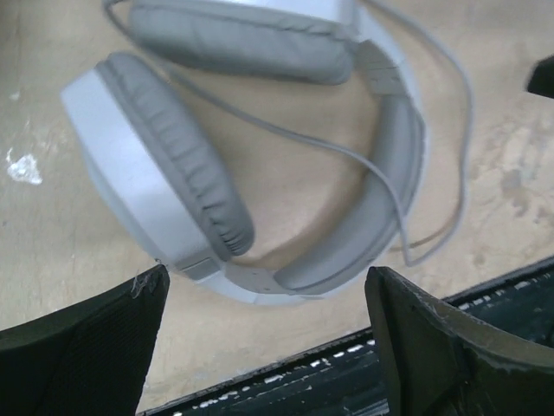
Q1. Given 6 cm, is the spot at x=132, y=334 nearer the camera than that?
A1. No

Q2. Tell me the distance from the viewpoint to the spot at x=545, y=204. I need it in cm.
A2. It's 34.0 cm away.

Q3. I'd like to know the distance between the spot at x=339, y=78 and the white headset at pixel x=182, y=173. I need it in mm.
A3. Close to 95 mm.

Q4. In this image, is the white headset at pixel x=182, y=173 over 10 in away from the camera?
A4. No

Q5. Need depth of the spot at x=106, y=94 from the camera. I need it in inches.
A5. Its depth is about 6.1 in.

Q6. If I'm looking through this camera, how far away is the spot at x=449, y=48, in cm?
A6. Somewhere near 28.7 cm.

